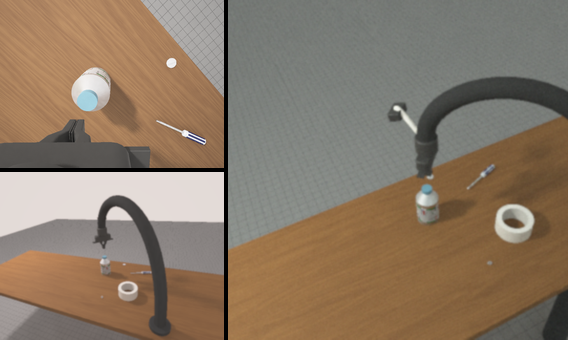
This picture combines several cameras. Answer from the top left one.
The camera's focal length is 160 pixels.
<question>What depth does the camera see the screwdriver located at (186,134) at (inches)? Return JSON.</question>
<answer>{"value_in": 14.8}</answer>
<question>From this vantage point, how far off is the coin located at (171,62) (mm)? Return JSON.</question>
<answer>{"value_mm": 351}</answer>
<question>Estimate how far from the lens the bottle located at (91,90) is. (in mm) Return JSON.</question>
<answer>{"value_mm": 244}</answer>
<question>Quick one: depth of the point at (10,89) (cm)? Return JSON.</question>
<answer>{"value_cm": 36.7}</answer>
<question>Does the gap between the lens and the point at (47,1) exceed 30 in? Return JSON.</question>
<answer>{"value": false}</answer>
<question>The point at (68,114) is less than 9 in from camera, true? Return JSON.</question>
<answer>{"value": false}</answer>
